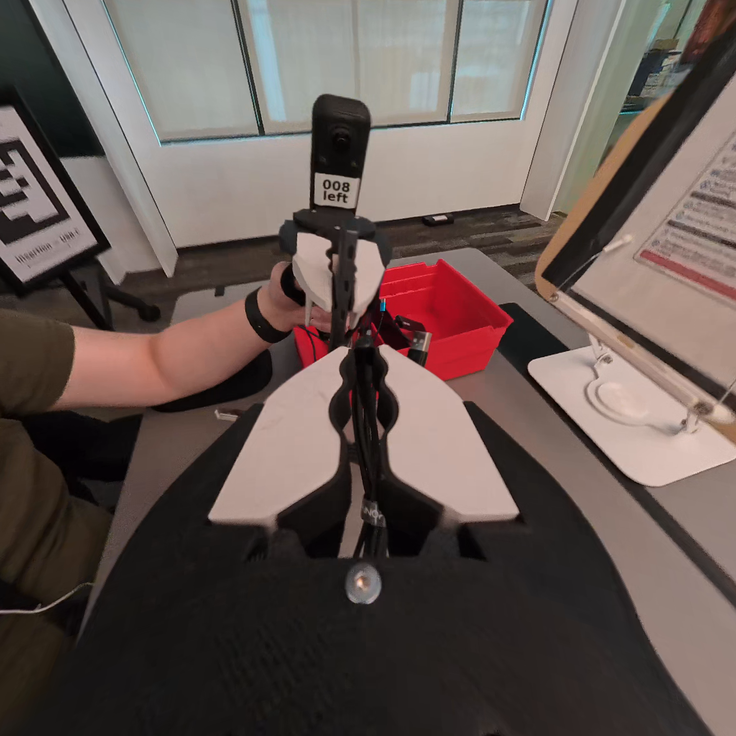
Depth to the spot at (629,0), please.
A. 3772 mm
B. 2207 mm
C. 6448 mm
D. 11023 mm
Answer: B. 2207 mm
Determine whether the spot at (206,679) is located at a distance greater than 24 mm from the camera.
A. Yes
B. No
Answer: A. Yes
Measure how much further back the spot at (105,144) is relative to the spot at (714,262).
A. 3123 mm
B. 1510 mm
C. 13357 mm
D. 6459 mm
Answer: B. 1510 mm
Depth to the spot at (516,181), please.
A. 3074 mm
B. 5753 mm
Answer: A. 3074 mm
